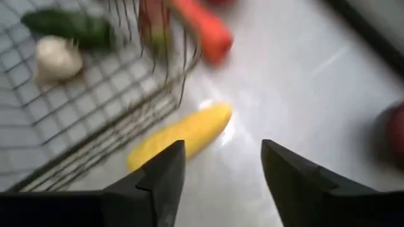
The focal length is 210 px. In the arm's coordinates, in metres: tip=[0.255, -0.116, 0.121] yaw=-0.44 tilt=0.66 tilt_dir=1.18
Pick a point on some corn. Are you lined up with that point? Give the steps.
Corn: pixel (182, 133)
Spot straight below the gripper: (219, 164)
Offset right in the image: about -0.038 m
Offset up in the image: about 0.029 m
Image right, in the arm's axes = (cos(yaw), sin(yaw)) = (cos(-0.44), sin(-0.44)) = (0.905, -0.426)
Image up, in the arm's axes = (-sin(yaw), cos(yaw)) = (0.426, 0.905)
Move = offset right * image right + offset up * image up = -0.038 * (0.905, -0.426) + 0.029 * (0.426, 0.905) = (-0.022, 0.042) m
New position = tip + move = (0.255, -0.116) + (-0.022, 0.042) = (0.233, -0.074) m
Distance to move = sqrt((-0.022)^2 + 0.042^2) = 0.047 m
Lined up (within 0.02 m)? 0.047 >= 0.02, so no
